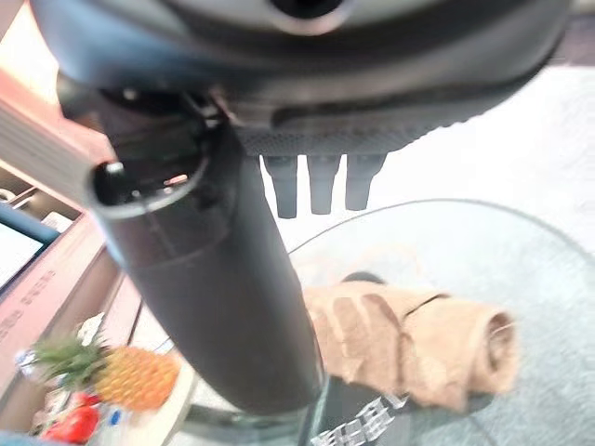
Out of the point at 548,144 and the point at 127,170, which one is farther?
the point at 548,144

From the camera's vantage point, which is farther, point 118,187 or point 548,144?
point 548,144

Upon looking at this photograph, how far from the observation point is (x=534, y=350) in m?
0.463

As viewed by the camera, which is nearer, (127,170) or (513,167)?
(127,170)

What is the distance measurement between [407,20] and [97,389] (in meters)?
0.585

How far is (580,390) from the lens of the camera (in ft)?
1.308

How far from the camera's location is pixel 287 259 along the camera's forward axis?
97 mm

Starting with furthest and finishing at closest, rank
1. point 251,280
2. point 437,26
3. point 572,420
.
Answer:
point 572,420
point 251,280
point 437,26

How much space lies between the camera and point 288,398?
10.7 centimetres

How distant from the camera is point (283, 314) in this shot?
8.9 centimetres

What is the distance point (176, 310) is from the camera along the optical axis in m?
0.071

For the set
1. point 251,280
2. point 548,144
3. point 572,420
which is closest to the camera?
point 251,280

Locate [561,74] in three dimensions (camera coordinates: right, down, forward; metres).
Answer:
(0.704, -0.411, 0.736)

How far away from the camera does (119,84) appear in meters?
0.049

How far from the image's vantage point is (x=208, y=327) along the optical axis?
7.7 cm

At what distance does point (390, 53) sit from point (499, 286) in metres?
0.648

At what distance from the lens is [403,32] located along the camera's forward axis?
43mm

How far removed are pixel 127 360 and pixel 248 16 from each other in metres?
0.578

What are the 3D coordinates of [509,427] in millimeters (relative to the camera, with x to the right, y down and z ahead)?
(324, 300, 422)

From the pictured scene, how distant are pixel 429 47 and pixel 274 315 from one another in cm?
7.4

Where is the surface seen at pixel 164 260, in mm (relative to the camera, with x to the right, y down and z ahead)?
(-28, 6, 60)

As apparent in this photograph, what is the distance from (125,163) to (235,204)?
23 mm

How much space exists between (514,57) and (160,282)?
8.2cm
